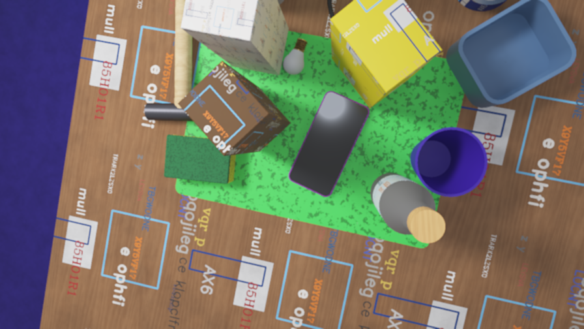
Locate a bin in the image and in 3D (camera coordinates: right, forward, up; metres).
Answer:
[511, 53], at (0.308, 0.539, 0.155)

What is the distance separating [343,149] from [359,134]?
0.032 m

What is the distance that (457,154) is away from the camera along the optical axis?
53.0 cm

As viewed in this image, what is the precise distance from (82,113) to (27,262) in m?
1.391

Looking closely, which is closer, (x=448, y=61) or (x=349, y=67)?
(x=349, y=67)

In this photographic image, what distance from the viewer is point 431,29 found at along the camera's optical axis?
553 mm

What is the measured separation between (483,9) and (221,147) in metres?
0.413

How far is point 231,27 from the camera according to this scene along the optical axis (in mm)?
382

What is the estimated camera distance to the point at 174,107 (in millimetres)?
576

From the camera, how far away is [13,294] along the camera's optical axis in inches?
65.41

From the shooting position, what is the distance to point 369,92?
1.548 ft

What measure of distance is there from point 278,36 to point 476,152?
0.295 m

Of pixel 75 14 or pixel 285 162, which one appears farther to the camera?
pixel 75 14

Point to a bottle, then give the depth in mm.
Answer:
(407, 207), 379 mm

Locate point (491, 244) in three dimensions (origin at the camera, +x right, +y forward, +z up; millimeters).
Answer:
(291, 561, -117)

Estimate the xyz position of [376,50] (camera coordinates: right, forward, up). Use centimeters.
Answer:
(8.5, 38.4, 11.4)

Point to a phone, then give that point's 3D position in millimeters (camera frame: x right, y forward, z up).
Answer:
(328, 143), at (55, 569, 30)

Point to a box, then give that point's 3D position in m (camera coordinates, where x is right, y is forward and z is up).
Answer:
(233, 111), at (-0.060, 0.395, 0.054)

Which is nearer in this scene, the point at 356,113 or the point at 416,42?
the point at 416,42

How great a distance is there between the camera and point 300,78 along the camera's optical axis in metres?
0.577

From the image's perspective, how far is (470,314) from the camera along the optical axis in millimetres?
570
